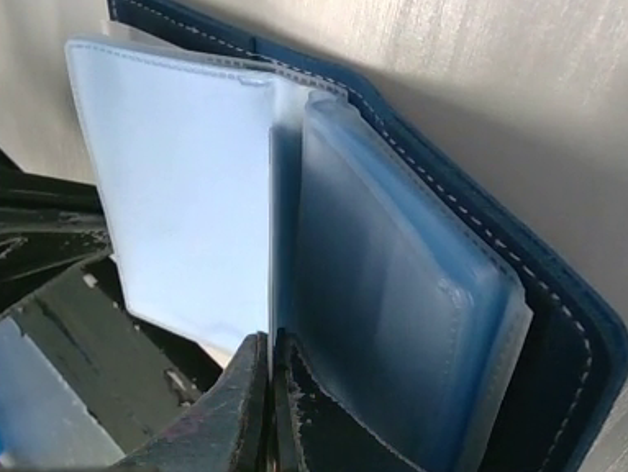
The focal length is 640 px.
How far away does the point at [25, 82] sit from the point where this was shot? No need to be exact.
The camera is 25 cm from the point at [25, 82].

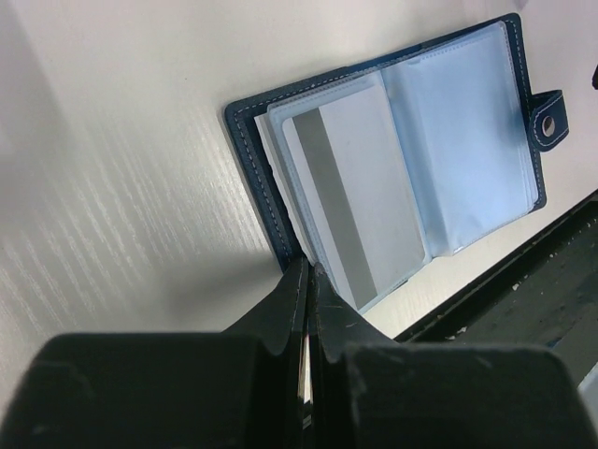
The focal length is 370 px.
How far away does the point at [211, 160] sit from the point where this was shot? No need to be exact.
The camera is 13 cm from the point at [211, 160].

